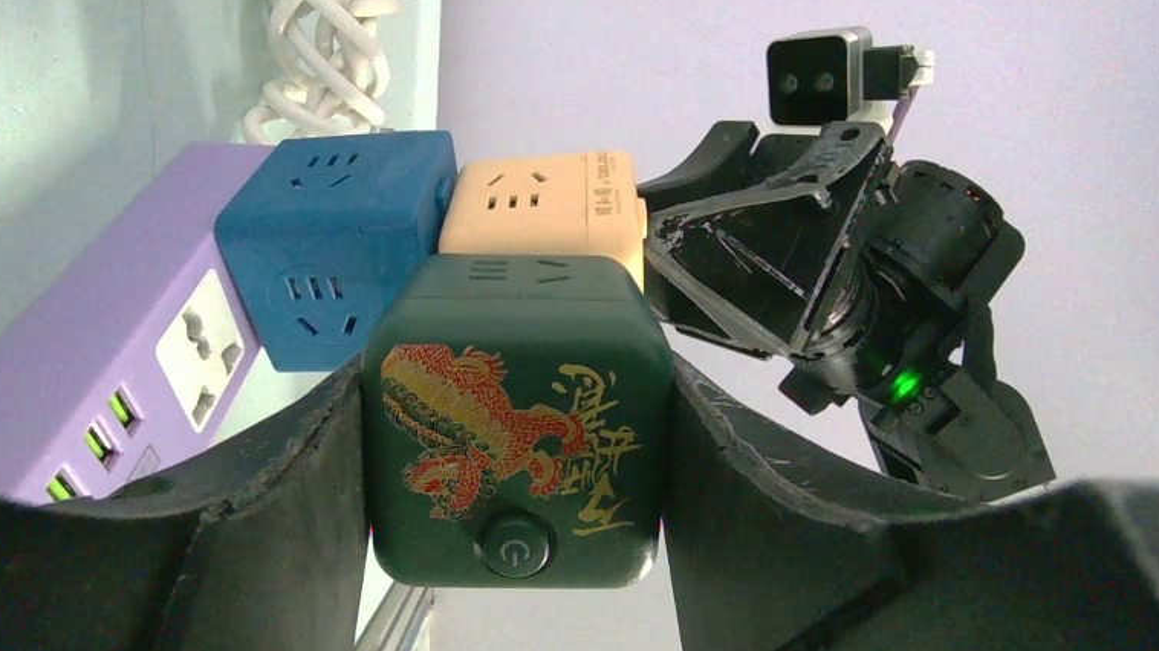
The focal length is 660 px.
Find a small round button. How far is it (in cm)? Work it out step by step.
Position in the image: (511, 547)
Opposite edges: (483, 529), (547, 561)
Size in the image = sqrt((547 - 483)**2 + (561 - 529)**2) = 72 px
Real size ~ 1.3 cm
Depth = focal length * real size / size in the image = 660 * 1.3 / 72 = 11.9 cm
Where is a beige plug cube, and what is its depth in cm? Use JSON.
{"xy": [557, 204], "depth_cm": 19.6}
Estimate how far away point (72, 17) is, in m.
0.168
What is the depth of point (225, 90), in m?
0.244
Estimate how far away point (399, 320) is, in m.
0.119
